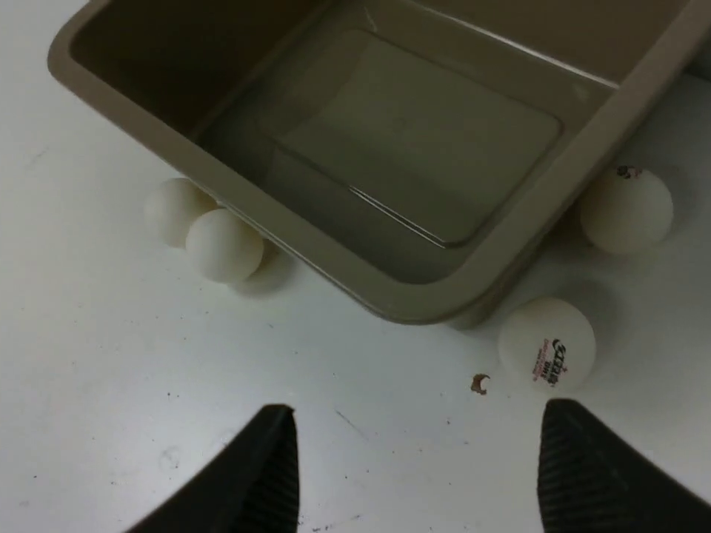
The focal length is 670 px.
Of the pair the spot at pixel x=565, y=466 and the spot at pixel x=303, y=331, the one farther out is the spot at pixel x=303, y=331.
Of the pair the spot at pixel x=567, y=165 and the spot at pixel x=138, y=211, the one farther out is the spot at pixel x=138, y=211.
Of the pair the spot at pixel x=193, y=383 and the spot at pixel x=684, y=343, the one farther out is the spot at pixel x=193, y=383.
Going straight from the spot at pixel x=565, y=466 to the spot at pixel x=583, y=352 covers 18.9 centimeters.
